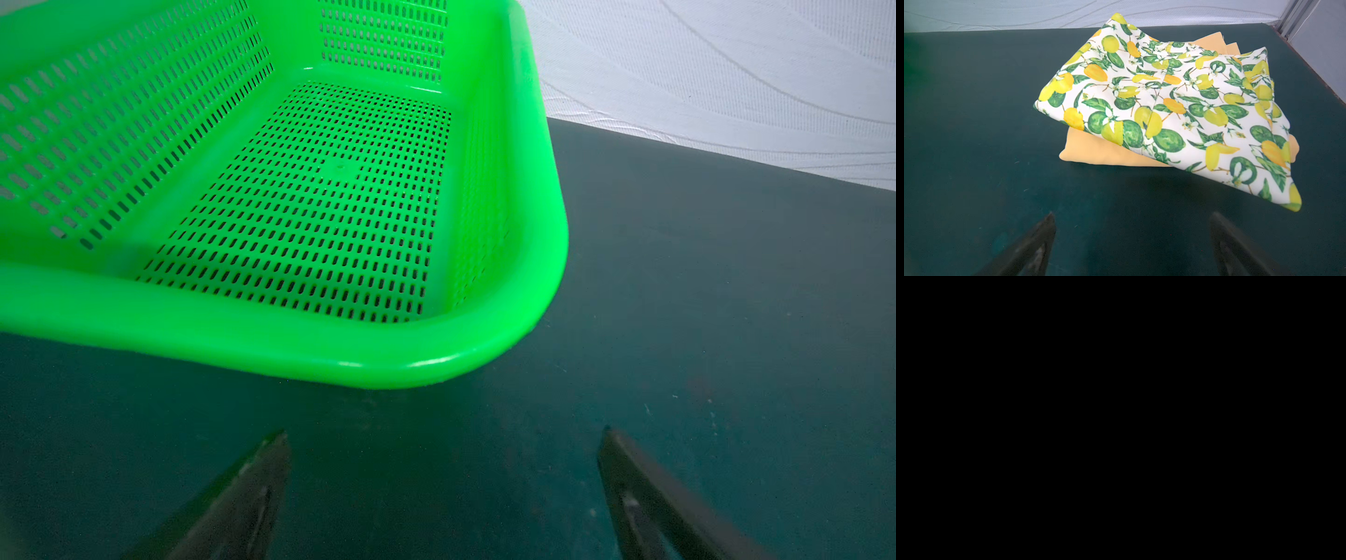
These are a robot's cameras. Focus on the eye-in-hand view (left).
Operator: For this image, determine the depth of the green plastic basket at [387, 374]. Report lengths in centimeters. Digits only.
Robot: 7.8
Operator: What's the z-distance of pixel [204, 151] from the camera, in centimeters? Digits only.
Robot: 24.3
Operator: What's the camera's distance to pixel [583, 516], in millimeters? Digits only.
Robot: 144
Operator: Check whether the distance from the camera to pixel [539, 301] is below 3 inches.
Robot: no
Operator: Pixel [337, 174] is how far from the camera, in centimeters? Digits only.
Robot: 25.9
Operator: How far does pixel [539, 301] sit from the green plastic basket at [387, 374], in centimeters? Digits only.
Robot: 4.7
